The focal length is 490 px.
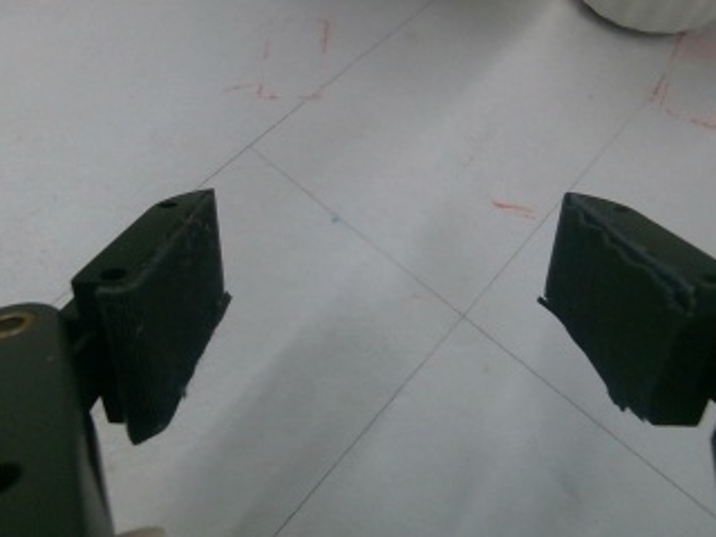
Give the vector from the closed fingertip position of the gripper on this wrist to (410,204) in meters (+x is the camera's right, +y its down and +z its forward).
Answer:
(0.013, -0.016, 0.050)

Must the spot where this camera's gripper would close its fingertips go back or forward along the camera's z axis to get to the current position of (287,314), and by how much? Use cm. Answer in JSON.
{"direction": "forward", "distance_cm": 3.4}

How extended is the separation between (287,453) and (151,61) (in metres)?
0.155

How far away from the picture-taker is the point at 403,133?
6.73 inches

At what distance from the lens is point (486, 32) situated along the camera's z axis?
0.192 m

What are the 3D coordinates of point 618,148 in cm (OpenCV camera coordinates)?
(9.0, -4.1, 16.8)

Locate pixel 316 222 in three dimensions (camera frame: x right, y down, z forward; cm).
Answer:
(-1.3, -1.5, 15.5)

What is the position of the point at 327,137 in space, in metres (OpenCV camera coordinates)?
(-0.011, -0.046, 0.170)

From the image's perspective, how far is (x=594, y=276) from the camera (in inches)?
3.48

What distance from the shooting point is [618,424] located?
12.9 cm

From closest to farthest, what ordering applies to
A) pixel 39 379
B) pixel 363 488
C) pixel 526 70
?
pixel 39 379
pixel 363 488
pixel 526 70

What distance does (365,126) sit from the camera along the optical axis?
0.565ft

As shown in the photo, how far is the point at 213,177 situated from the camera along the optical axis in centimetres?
16.3

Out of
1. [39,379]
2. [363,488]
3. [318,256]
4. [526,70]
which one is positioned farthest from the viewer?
[526,70]

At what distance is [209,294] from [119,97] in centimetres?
11.8

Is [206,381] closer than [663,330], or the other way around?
[663,330]

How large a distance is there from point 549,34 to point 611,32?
25 millimetres

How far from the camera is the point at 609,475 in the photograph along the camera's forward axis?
123mm

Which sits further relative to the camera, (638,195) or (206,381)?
(638,195)

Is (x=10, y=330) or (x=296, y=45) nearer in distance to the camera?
(x=10, y=330)

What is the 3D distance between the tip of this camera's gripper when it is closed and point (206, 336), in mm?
41

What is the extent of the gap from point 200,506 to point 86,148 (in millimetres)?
125

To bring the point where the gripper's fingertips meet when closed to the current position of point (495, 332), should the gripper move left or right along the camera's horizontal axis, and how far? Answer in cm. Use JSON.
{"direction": "right", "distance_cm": 3.6}

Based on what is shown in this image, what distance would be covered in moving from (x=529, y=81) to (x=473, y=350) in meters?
0.108

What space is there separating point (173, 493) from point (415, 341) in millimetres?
74

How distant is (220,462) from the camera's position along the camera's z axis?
12.4cm

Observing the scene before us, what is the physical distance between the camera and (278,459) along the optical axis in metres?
0.125
